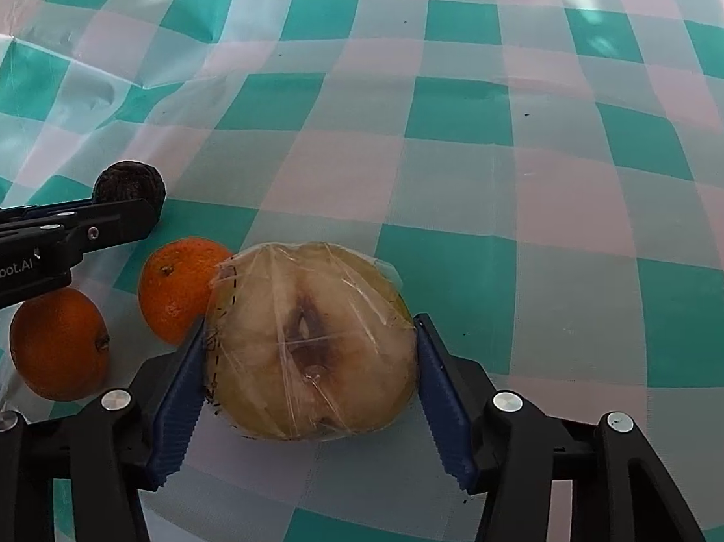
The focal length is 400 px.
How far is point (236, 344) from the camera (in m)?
0.104
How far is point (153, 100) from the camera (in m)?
0.272
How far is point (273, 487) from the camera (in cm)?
10.7
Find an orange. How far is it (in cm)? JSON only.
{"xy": [58, 333], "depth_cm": 11.7}
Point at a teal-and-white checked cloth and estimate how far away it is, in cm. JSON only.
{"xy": [521, 73], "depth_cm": 21.4}
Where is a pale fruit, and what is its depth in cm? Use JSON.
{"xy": [311, 337], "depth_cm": 10.5}
